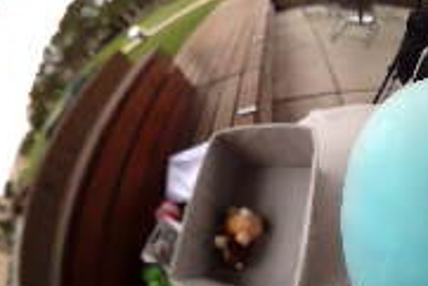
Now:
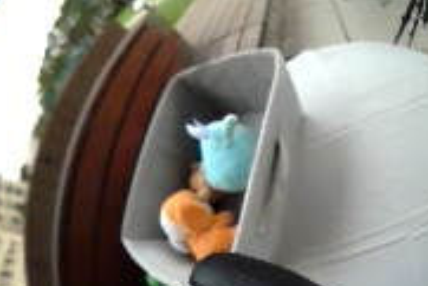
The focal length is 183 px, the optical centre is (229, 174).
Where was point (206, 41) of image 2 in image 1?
[207, 80]
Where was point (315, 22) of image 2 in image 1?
[305, 64]
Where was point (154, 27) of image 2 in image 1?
[160, 63]
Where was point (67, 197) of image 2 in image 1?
[72, 231]
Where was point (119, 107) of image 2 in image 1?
[126, 143]
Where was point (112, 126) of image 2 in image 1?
[119, 161]
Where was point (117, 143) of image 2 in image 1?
[123, 178]
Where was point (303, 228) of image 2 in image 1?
[327, 258]
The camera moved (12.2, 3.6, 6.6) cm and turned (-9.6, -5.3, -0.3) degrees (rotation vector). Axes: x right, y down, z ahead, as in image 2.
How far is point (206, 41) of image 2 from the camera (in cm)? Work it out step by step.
In image 1: (207, 80)
Lens distortion: too large to triangulate
Depth ≈ 129.2 cm
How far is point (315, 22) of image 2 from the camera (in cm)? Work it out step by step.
In image 1: (305, 64)
Lens distortion: too large to triangulate
Depth ≈ 119.1 cm
